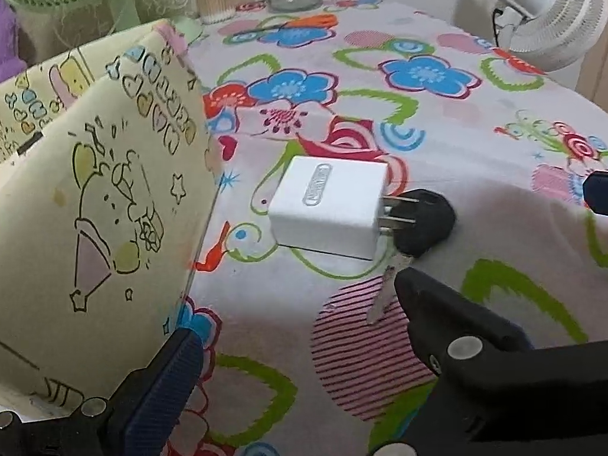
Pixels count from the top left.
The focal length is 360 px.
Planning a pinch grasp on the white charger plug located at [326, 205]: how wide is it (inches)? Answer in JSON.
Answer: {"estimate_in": 1.8}
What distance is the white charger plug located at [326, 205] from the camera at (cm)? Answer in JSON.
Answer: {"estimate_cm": 14.7}
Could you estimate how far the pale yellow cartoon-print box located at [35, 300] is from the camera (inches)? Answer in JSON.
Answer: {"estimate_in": 2.4}
